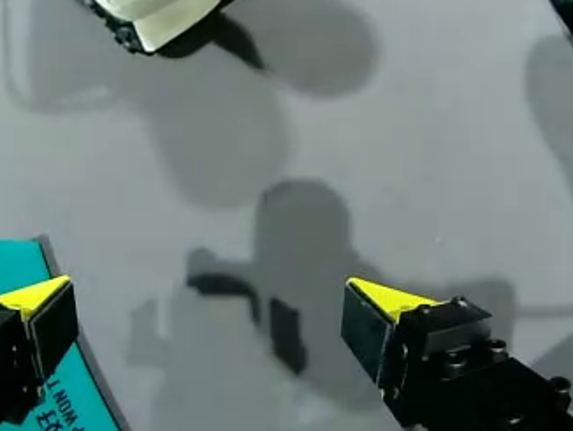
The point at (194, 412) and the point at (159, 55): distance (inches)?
12.1 in
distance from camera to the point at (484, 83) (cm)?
30.4 cm
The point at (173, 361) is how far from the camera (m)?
0.275 m
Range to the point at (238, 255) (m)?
0.283 m
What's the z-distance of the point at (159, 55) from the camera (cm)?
28.7 cm
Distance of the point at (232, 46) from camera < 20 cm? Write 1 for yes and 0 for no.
0
